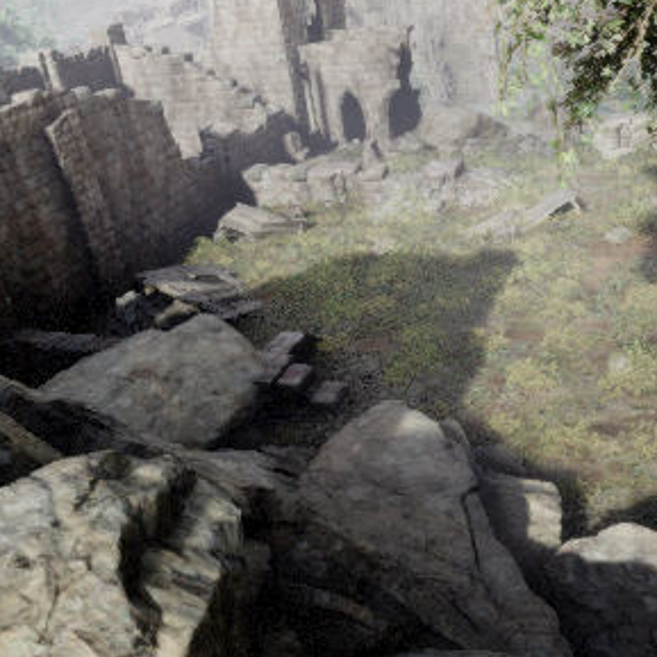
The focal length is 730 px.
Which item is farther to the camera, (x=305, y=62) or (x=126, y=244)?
(x=305, y=62)

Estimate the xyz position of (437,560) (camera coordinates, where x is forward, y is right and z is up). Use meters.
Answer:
(10.01, 1.45, -3.14)

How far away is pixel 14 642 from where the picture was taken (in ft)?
14.6

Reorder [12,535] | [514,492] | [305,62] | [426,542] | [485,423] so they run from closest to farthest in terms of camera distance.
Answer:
1. [12,535]
2. [426,542]
3. [514,492]
4. [485,423]
5. [305,62]

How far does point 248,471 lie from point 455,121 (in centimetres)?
2697

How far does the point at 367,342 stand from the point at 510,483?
791 centimetres

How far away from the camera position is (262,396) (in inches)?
679

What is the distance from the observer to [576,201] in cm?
2471

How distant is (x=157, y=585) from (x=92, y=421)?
13.3 ft

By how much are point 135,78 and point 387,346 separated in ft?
85.7

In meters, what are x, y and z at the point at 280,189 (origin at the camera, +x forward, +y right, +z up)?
(31.78, -2.17, 6.11)

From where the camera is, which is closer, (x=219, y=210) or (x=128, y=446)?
(x=128, y=446)

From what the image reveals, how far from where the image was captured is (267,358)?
1805 centimetres

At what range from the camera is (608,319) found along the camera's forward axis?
18.1m

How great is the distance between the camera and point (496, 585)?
962 centimetres

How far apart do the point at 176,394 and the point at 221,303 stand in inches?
248

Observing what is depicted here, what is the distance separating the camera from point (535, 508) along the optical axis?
11.5 m

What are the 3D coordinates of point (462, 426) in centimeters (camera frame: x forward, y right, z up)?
(1537, 273, -201)

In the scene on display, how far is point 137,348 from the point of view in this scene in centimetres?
1806

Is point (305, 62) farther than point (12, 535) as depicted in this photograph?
Yes

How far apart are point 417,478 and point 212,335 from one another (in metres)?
8.01

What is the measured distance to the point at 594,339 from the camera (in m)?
17.4

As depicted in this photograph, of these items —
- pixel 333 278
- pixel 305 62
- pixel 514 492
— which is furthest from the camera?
pixel 305 62
